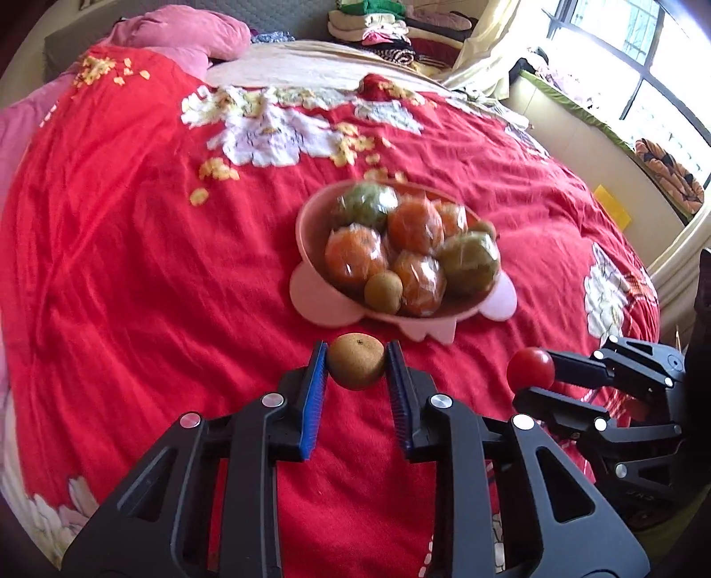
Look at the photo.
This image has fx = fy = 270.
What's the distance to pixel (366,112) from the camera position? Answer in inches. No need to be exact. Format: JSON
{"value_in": 13}
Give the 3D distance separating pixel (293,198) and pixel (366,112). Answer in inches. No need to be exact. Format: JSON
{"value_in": 9}
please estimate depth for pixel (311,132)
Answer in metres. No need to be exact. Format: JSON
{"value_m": 0.27}
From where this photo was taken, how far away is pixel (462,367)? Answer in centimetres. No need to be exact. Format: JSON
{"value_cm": 15}
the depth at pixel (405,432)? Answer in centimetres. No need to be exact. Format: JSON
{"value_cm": 7}
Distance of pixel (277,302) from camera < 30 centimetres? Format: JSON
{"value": true}
